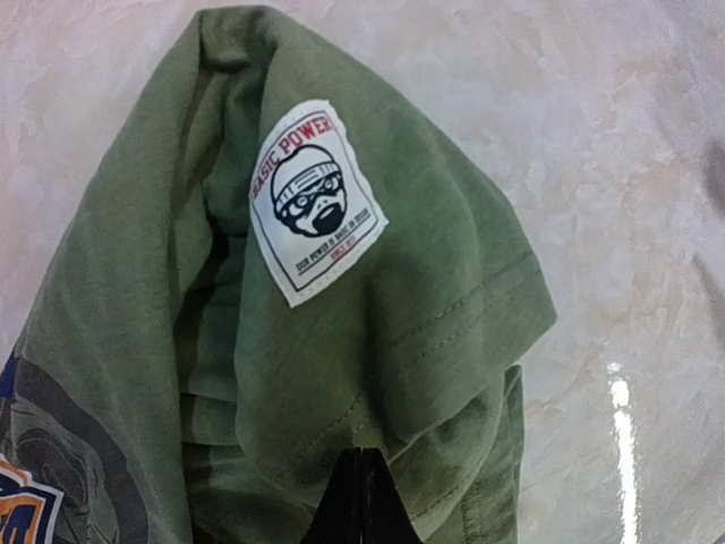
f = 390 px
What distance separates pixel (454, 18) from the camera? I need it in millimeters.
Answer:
129 mm
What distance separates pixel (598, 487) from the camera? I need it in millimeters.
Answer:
136 mm
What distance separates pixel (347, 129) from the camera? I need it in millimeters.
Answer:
95 mm
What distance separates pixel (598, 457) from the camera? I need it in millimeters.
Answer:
135 mm
